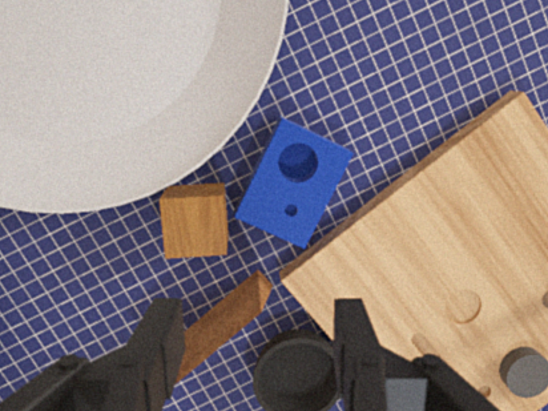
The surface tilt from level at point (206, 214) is 0 deg.
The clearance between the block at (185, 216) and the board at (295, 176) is 5 mm.
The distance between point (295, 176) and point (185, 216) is 72 mm.
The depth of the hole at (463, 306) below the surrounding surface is 3 mm.
